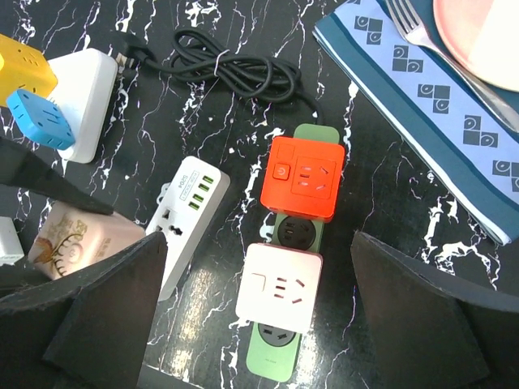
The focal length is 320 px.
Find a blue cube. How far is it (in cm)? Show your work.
Location: (40, 121)
Edges: (21, 89), (58, 149)
Size in pixels = sqrt((58 - 21)^2 + (149 - 89)^2) = 70 px
Actual size ≈ 7.1 cm
Depth = focal length * actual size / size in pixels = 320 * 7.1 / 70 = 32.5 cm
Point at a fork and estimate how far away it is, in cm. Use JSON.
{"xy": [408, 22], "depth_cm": 34.2}
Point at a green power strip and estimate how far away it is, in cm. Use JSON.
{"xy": [272, 362], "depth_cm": 29.4}
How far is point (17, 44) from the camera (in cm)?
36.7
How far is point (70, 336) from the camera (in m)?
0.074
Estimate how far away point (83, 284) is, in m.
0.086
